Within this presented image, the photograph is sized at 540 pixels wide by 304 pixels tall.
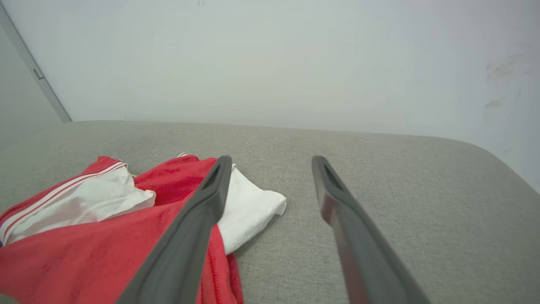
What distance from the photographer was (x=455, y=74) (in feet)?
1.584

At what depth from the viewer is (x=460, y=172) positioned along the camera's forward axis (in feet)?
1.057

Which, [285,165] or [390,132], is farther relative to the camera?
[390,132]

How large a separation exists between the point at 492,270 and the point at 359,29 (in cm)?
48.5

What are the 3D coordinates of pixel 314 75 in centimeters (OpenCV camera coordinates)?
(11.9, -19.5, 54.0)

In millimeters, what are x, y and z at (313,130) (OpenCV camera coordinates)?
(100, -43, 465)

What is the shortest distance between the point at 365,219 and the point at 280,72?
20.95 inches

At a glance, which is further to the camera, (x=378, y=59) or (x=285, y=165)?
(x=378, y=59)

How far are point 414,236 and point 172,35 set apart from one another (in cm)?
66.9

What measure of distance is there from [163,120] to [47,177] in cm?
40.3

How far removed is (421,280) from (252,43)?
21.73 inches

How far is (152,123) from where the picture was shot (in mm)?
520

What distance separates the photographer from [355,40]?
0.482 m

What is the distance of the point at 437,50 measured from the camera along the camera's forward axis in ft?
1.520

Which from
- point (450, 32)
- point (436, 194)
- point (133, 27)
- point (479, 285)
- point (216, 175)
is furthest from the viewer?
point (133, 27)

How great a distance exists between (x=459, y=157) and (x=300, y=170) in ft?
0.971

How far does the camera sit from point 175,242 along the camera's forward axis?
0.064m

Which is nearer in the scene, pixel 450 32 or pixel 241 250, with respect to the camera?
pixel 241 250

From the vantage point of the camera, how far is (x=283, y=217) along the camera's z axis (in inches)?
10.07

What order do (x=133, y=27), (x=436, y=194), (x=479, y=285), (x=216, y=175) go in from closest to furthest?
(x=216, y=175), (x=479, y=285), (x=436, y=194), (x=133, y=27)

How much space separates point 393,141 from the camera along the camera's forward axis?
0.403 meters

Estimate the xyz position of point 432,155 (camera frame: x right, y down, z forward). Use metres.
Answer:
(0.294, 0.010, 0.362)

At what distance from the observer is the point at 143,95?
0.668 m
